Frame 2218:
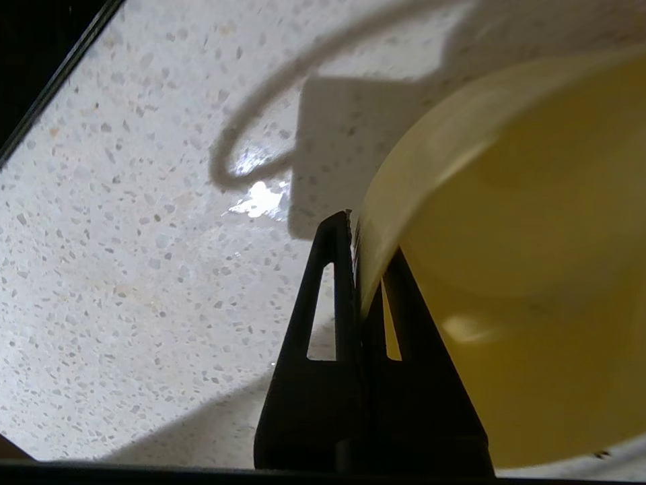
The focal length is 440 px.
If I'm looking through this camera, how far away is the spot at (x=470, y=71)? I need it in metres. 0.140 m
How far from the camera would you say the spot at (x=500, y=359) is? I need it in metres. 0.164 m
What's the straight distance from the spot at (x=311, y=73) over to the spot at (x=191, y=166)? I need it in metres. 0.054 m
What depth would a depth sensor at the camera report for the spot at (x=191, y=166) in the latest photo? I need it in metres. 0.160 m
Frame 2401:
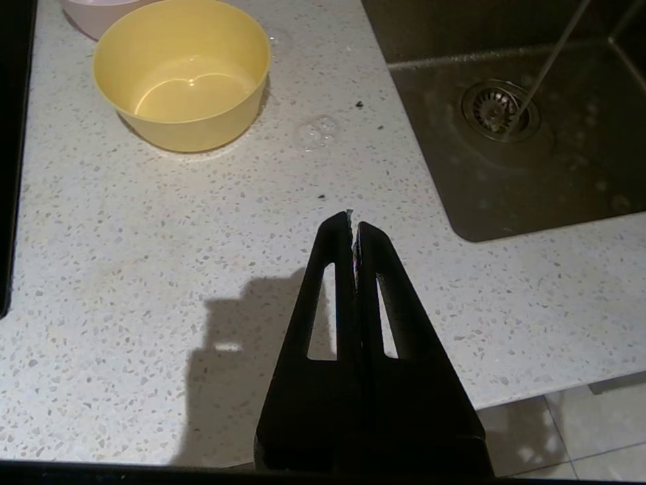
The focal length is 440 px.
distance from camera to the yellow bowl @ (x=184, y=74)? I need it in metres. 0.363 m
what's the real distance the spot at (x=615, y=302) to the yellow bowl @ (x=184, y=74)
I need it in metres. 0.364 m
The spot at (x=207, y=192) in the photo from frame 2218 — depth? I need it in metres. 0.163 m
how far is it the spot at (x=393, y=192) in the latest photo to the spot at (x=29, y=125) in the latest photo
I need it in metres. 0.280 m
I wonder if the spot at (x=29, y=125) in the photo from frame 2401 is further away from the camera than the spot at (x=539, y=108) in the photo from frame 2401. No
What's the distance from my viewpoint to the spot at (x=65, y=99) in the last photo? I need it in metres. 0.339 m
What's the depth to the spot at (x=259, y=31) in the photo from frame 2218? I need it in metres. 0.141 m
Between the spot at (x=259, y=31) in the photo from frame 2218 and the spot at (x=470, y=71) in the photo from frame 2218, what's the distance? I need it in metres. 0.068 m
